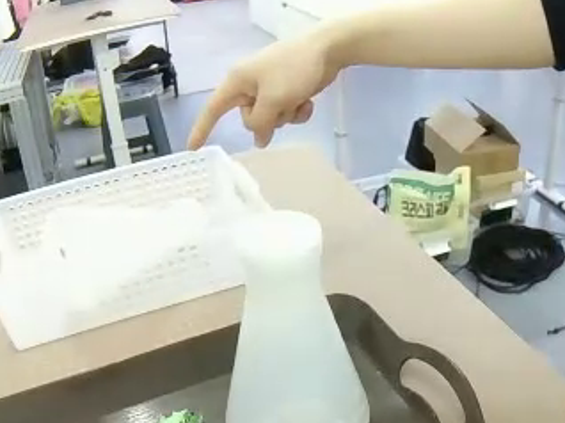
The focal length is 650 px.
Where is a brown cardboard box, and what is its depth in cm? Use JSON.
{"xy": [477, 141], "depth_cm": 205.9}
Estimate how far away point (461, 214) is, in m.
2.075
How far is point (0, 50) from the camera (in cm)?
240.7
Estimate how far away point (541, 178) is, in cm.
275.7
